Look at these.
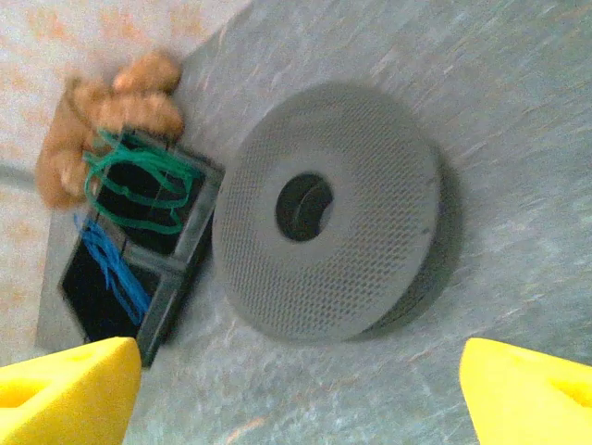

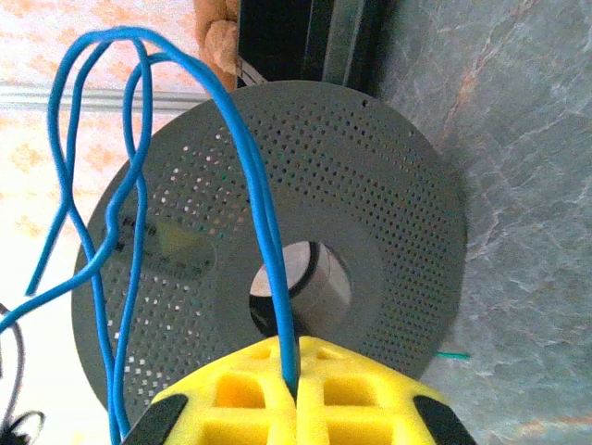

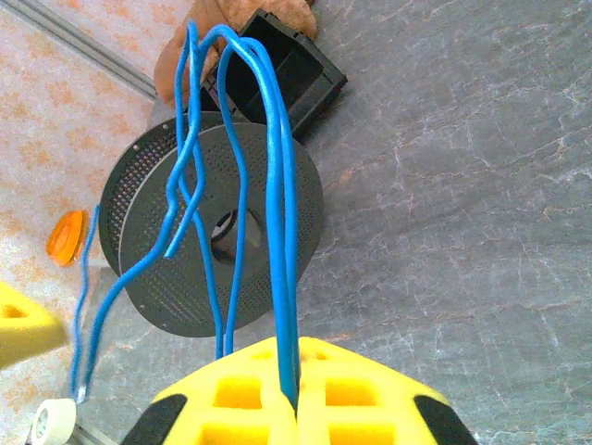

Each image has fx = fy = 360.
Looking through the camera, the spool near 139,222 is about 258 millimeters away.
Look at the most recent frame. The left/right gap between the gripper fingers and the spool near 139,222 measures 115 millimeters left.
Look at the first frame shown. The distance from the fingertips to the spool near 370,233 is 149 millimeters.
